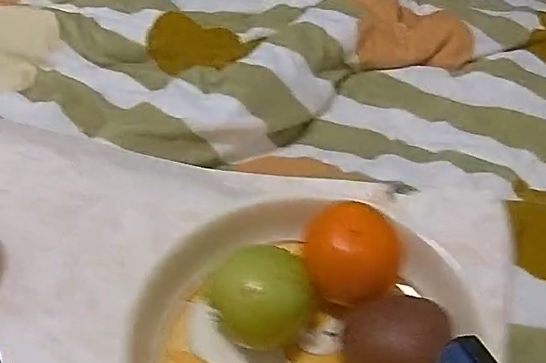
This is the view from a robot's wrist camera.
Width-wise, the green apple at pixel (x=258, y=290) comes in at 50mm.
